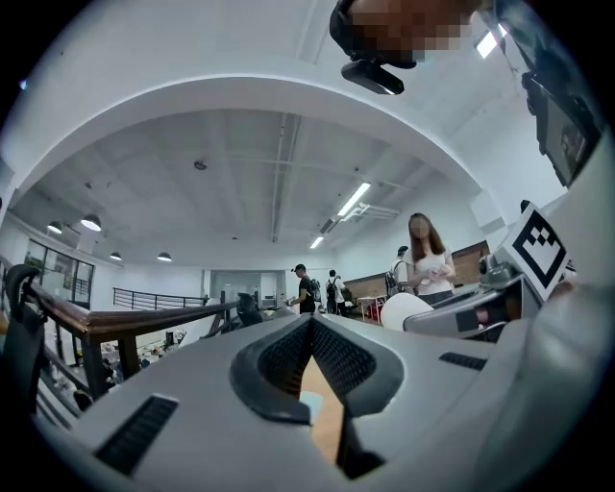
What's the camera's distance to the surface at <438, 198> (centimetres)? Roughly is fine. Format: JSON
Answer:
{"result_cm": 237}
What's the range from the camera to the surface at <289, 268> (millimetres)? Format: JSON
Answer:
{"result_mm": 5820}
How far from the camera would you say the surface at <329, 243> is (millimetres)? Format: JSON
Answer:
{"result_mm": 6175}
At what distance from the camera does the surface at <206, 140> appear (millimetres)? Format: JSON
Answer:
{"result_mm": 1891}
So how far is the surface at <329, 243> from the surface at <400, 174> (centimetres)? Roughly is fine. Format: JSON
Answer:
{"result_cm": 395}
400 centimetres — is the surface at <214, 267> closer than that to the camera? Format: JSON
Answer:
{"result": false}
